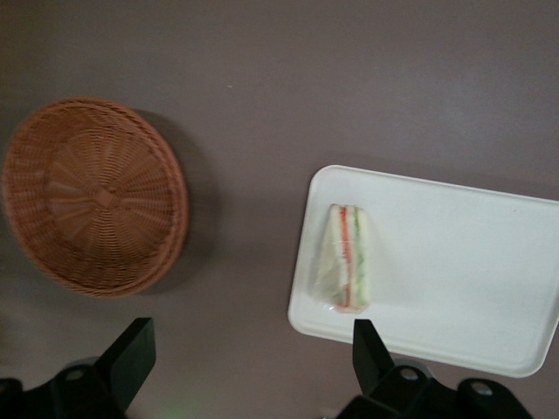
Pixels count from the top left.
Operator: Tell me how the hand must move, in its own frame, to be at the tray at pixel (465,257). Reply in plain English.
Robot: The hand-frame displacement from the fingertips to the tray at pixel (465,257) is 10.8 in to the right, 2.5 in down and 12.2 in forward.
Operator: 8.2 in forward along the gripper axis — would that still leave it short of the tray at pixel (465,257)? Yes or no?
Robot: yes
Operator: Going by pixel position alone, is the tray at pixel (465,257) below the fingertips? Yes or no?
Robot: No.
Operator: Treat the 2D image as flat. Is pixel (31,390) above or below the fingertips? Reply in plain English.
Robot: Pixel (31,390) appears below the fingertips in the 2D image.
